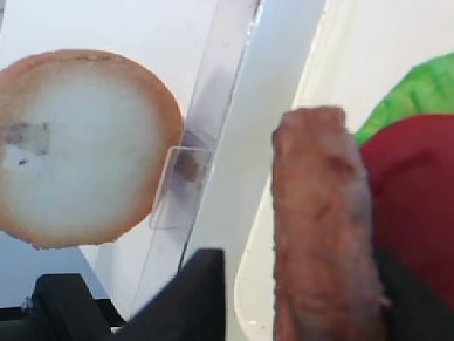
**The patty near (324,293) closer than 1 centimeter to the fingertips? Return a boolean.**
false

